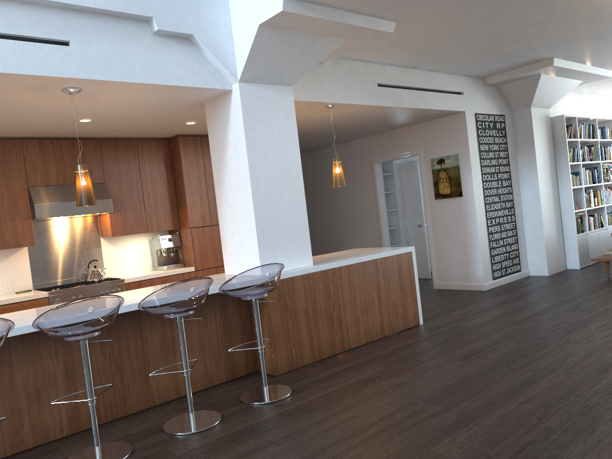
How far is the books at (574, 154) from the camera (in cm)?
854.3
